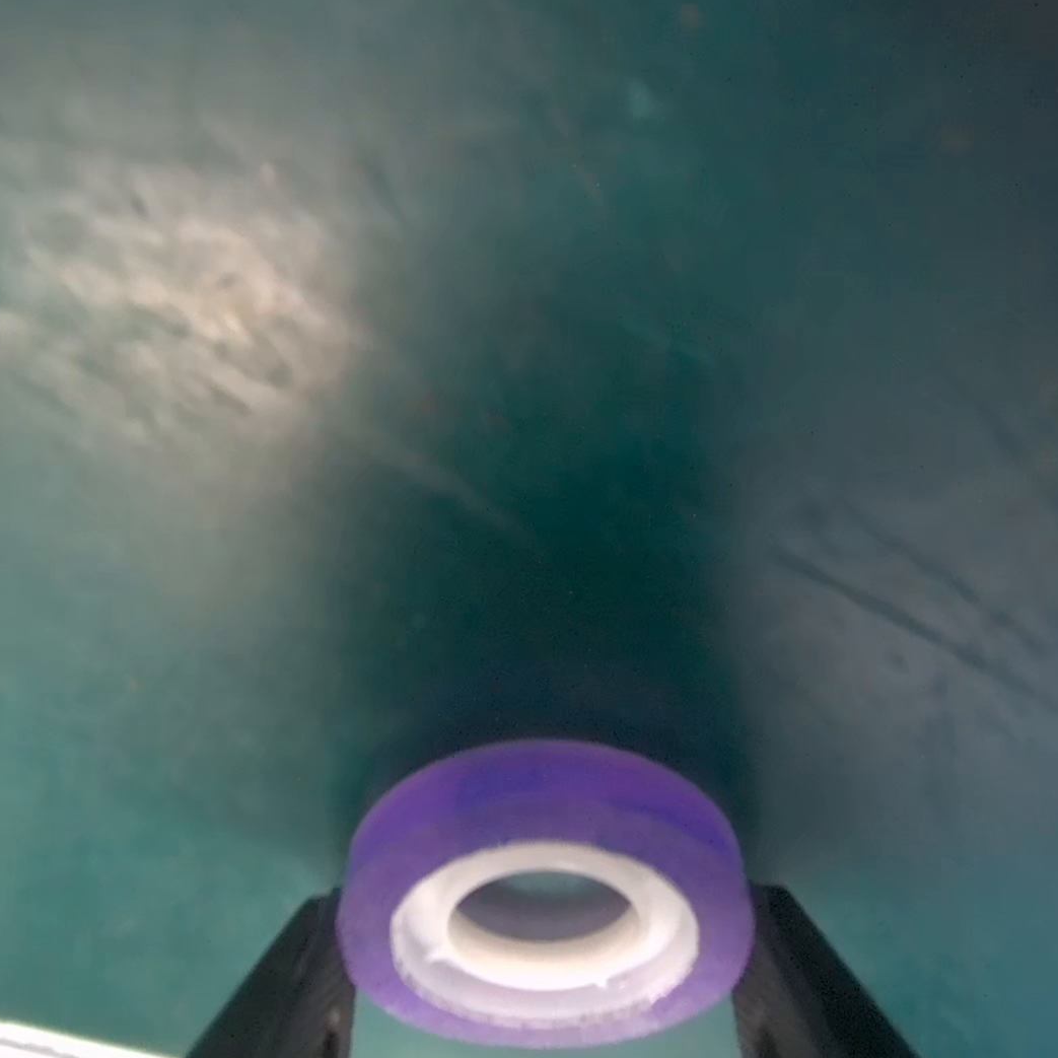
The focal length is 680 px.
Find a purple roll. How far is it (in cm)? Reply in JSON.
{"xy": [543, 910], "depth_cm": 9.3}
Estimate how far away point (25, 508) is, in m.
0.07
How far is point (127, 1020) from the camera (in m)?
0.12
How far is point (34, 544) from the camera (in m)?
0.07
